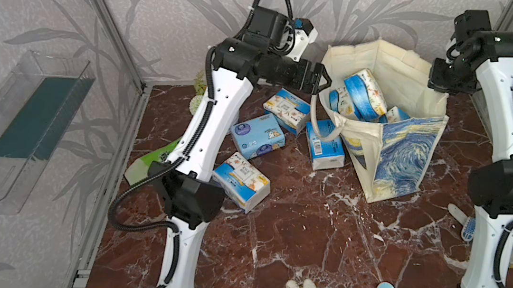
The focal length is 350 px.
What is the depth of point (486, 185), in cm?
57.4
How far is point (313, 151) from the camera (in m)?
0.970
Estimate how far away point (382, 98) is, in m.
0.956
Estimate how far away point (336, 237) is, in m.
0.887
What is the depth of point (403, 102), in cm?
101.7
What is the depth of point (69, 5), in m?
0.899
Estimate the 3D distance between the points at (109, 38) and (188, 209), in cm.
74.6
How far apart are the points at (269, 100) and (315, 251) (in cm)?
46.5
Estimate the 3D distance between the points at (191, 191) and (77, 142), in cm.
60.2
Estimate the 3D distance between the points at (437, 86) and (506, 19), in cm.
46.1
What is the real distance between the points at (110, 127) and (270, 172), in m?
0.533
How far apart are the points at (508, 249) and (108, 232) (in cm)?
90.3
